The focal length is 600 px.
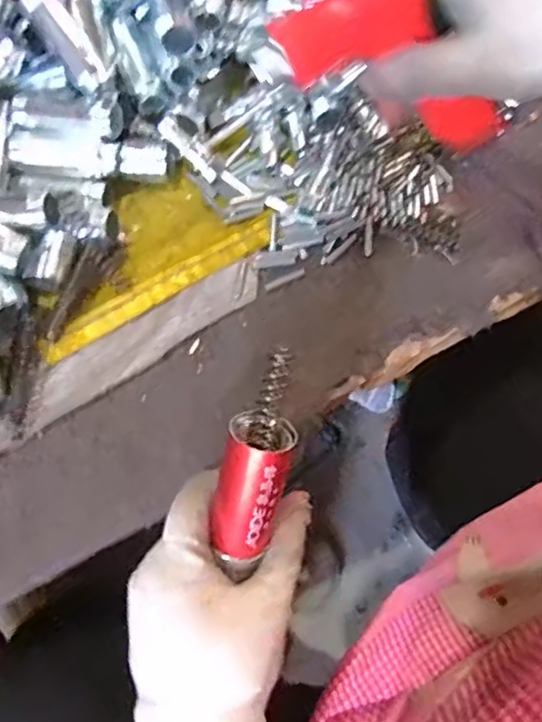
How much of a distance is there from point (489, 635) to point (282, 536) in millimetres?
254

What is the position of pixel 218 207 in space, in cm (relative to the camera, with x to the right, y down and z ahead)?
(-3.6, -10.7, 41.3)

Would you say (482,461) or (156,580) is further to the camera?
(482,461)

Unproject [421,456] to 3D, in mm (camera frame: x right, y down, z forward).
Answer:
(164, 102, 664)

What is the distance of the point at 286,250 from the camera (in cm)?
39.9

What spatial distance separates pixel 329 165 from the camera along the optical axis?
0.402m

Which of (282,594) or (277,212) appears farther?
(277,212)

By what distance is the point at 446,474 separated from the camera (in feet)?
2.107

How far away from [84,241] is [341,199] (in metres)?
0.174

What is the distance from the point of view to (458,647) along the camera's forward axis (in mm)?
455

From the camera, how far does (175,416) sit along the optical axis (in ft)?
1.205

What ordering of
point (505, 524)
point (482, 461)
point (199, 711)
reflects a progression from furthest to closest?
point (482, 461)
point (505, 524)
point (199, 711)

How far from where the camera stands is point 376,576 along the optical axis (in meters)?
0.882

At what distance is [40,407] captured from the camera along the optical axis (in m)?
0.374

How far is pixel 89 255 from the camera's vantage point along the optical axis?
38.9 cm

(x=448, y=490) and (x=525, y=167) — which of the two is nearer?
(x=525, y=167)

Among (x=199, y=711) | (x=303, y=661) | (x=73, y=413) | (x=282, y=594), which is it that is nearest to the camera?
(x=199, y=711)

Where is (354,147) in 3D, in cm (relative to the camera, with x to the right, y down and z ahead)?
(5.8, -14.9, 41.2)

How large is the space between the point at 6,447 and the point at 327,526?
62.3 cm

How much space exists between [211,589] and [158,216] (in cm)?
25.3

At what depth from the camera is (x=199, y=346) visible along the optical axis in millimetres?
382

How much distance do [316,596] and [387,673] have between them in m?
0.448

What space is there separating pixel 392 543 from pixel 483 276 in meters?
0.595
